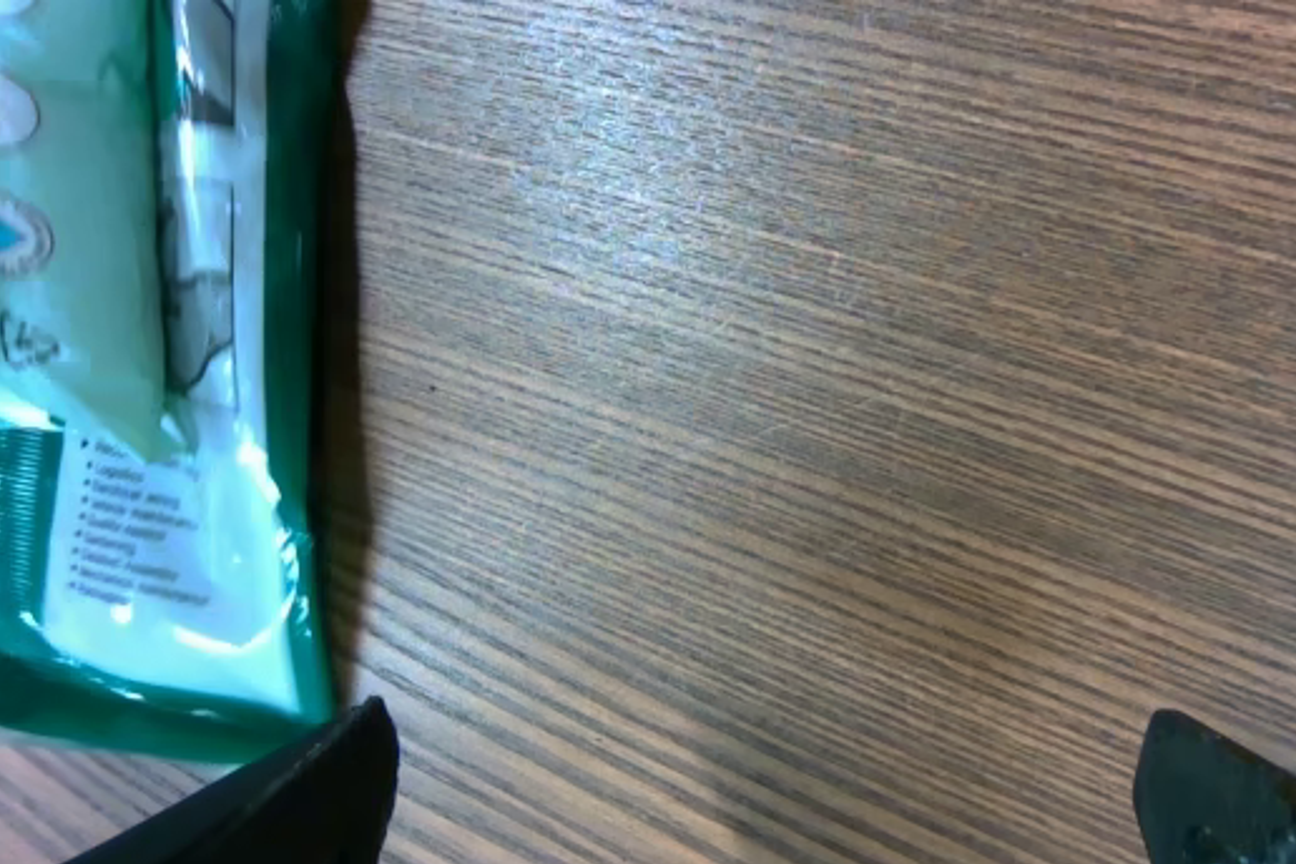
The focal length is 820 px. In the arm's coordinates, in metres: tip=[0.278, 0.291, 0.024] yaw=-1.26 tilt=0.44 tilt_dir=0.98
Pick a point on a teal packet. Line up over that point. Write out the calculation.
Teal packet: pixel (146, 619)
Where the gripper would land: (828, 653)
Gap right in the image ≈ -0.135 m
Gap up in the image ≈ -0.005 m, after correcting for the viewing angle (in raw pixels, the point is above the landing spot)
Image right, in the arm's axes = (cos(yaw), sin(yaw)) = (cos(-1.26), sin(-1.26)) = (0.306, -0.952)
Image up, in the arm's axes = (-sin(yaw), cos(yaw)) = (0.952, 0.306)
Move = gap right · image right + gap up · image up = -0.135 · (0.306, -0.952) + (-0.005) · (0.952, 0.306) = (-0.046, 0.127) m
Target = tip + move = (0.278, 0.291) + (-0.046, 0.127) = (0.232, 0.418) m
Distance to move = √((-0.046)² + 0.127²) = 0.135 m
Lined up already (within 0.02 m)? 0.135 ≥ 0.02, so no
